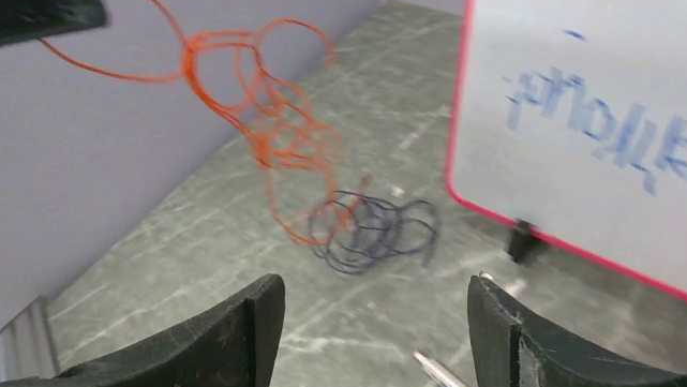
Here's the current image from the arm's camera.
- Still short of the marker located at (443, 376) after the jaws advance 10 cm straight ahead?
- No.
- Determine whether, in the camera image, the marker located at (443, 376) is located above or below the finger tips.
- Below.
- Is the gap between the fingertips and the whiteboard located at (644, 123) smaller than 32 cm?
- Yes.
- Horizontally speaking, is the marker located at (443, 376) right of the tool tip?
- Yes.
